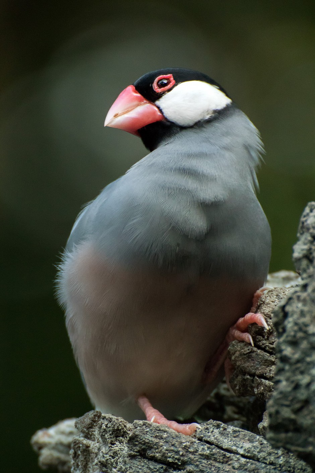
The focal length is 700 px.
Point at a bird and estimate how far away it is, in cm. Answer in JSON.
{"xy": [168, 252], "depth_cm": 19.6}
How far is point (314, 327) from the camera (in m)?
0.143
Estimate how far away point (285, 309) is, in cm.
14.6
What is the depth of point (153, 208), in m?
0.200
